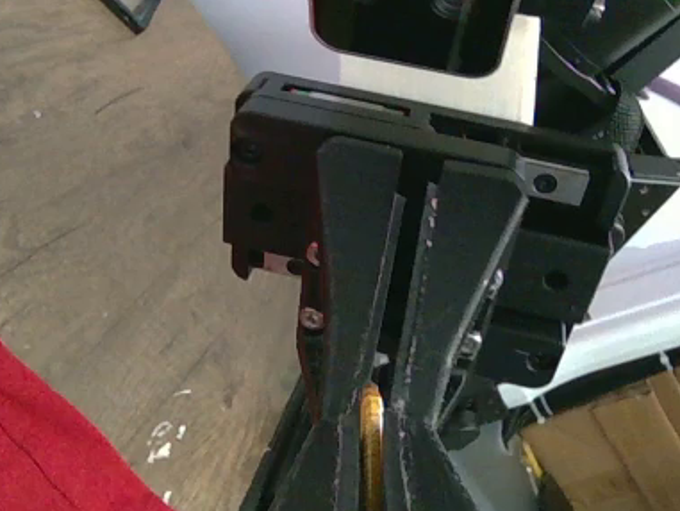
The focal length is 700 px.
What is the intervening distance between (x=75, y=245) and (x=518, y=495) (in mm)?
576

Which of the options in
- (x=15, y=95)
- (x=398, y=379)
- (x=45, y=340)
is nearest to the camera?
(x=398, y=379)

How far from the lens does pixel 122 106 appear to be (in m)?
0.521

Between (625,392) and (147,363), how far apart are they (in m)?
0.611

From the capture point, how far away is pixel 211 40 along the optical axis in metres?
0.679

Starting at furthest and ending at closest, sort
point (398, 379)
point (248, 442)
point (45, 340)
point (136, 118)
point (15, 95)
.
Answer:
point (136, 118) → point (248, 442) → point (15, 95) → point (45, 340) → point (398, 379)

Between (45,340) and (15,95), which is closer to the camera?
(45,340)

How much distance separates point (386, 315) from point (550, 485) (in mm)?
807

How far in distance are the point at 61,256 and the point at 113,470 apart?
12.6cm

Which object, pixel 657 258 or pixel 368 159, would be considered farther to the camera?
pixel 657 258

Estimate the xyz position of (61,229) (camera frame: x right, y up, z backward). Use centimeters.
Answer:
(-16.5, 1.6, -42.1)

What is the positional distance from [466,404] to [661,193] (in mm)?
220

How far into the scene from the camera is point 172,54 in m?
0.610

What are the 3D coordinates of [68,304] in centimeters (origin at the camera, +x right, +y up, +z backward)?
(-15.3, -2.7, -40.3)

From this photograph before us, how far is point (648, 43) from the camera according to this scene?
0.740ft

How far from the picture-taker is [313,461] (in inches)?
3.12

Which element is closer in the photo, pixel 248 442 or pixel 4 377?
pixel 4 377

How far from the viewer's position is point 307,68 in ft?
2.454

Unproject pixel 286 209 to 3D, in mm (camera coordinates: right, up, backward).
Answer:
(-14, 13, -190)

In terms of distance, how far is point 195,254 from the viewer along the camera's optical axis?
517 mm

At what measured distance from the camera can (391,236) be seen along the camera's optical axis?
0.149 metres

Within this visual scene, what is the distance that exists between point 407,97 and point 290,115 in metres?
0.035

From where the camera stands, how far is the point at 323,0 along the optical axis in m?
0.142
